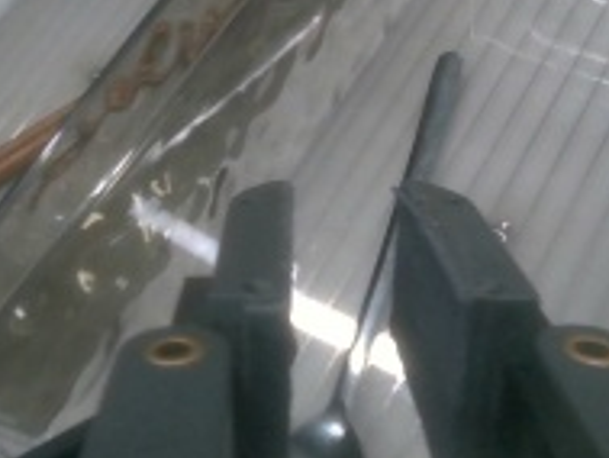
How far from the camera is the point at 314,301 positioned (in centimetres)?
22.5

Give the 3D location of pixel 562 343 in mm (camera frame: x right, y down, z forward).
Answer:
(26, 12, 73)

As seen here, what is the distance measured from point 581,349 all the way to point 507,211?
0.522 feet

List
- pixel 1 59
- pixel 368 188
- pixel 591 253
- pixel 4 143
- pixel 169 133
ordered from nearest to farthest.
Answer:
pixel 169 133
pixel 591 253
pixel 368 188
pixel 4 143
pixel 1 59

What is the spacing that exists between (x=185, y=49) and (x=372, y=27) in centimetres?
9.7

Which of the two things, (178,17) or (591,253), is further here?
(591,253)

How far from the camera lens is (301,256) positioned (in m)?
0.233

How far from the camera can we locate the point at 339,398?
210 millimetres

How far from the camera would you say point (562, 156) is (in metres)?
0.232

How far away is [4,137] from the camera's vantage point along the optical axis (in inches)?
11.17

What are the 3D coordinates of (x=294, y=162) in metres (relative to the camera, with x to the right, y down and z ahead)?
(-0.004, -0.024, 0.249)

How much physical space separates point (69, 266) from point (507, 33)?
0.180 m

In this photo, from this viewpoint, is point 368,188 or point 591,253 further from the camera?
point 368,188

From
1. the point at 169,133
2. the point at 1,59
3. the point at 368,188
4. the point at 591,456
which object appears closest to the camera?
the point at 591,456

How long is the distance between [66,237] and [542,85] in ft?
0.559

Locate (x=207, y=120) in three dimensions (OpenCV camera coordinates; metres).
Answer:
(-0.028, -0.031, 0.200)

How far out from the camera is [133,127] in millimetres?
182

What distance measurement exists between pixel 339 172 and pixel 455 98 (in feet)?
0.164

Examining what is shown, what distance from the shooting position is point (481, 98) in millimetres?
249

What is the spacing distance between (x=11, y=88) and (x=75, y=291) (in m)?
0.159

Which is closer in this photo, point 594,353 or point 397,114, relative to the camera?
point 594,353

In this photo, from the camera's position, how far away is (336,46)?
246mm

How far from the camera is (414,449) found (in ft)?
0.655
